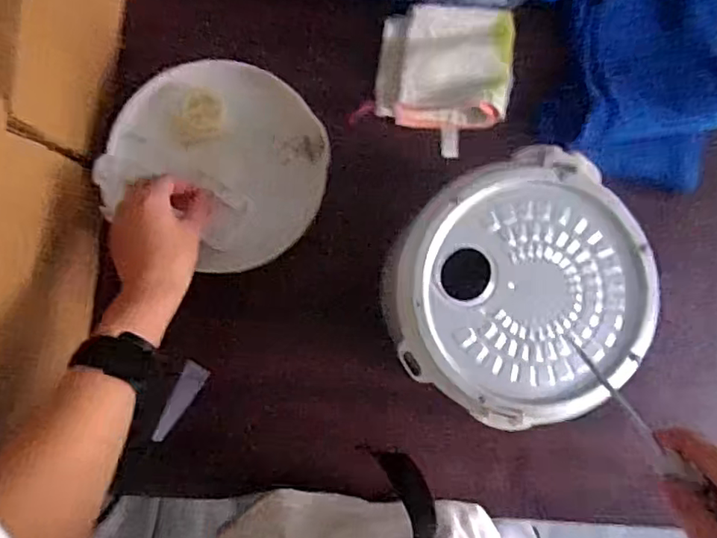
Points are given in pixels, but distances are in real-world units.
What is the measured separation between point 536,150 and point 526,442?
1.135 feet

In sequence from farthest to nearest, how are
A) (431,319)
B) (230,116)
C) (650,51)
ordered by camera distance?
(650,51) → (230,116) → (431,319)

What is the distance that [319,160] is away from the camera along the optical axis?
23.04 inches

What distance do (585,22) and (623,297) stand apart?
1.135ft

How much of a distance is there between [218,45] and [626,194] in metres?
0.485

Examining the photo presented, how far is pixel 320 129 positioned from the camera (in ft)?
1.897

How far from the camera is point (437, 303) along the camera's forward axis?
0.448 m

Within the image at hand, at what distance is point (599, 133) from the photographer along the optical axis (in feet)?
2.045

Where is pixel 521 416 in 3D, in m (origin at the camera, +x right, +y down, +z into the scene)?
(0.126, 0.114, 0.451)

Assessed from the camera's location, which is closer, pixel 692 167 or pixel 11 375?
pixel 11 375

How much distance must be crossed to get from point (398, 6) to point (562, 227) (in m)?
0.326

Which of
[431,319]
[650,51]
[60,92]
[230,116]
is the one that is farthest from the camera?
[650,51]

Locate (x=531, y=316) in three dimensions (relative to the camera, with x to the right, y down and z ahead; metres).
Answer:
(0.135, 0.037, 0.455)

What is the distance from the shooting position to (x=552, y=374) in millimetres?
451

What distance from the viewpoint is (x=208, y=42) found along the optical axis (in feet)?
2.131

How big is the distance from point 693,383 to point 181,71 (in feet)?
2.133

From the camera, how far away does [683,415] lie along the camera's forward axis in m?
0.662

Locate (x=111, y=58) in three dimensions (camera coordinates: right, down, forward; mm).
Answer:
(-256, -218, 616)

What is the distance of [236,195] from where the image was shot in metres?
0.578

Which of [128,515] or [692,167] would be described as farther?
[692,167]

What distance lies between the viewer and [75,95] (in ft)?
1.796

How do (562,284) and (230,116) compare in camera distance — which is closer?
(562,284)

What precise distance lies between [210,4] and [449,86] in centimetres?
27.3
